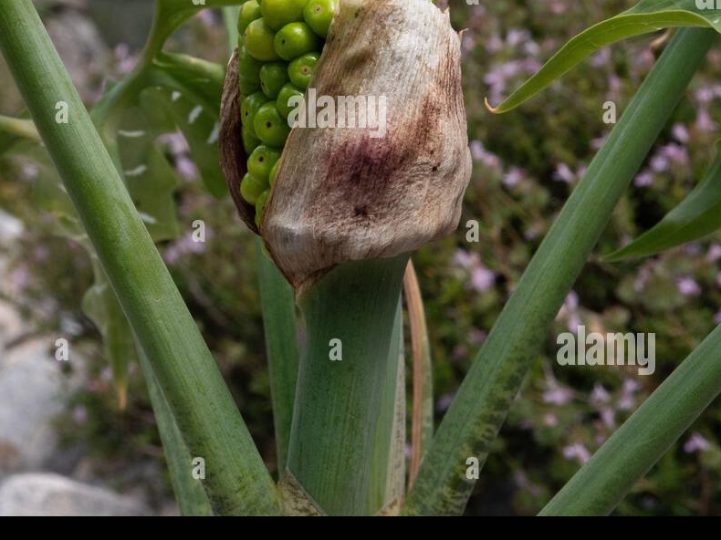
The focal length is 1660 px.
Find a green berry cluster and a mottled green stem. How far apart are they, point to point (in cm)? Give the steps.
Green berry cluster: at (302, 36), depth ≈ 44.8 cm
Mottled green stem: at (344, 380), depth ≈ 47.3 cm
Offset across the image ≈ 9.7 cm
Depth offset = 47.3 − 44.8 = 2.5 cm
Distance = √(offset across the image² + depth offset²) = √(9.7² + 2.5²) = 10.0 cm
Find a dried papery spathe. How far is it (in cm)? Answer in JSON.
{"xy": [361, 36], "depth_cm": 43.8}
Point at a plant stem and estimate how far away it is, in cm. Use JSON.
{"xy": [563, 257], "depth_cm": 50.8}
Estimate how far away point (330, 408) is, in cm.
47.4
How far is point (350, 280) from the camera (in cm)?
46.3
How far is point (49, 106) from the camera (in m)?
0.46
